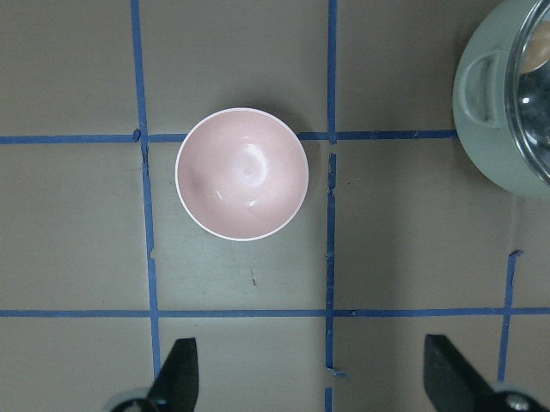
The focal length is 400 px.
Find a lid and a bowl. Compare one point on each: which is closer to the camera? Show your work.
Lid: pixel (534, 56), depth ~ 42.3 cm
Bowl: pixel (243, 175), depth ~ 50.4 cm
Depths: 42.3 < 50.4
Closer to the camera: lid
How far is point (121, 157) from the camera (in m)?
0.509
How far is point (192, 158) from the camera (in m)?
0.466
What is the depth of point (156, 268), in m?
0.535
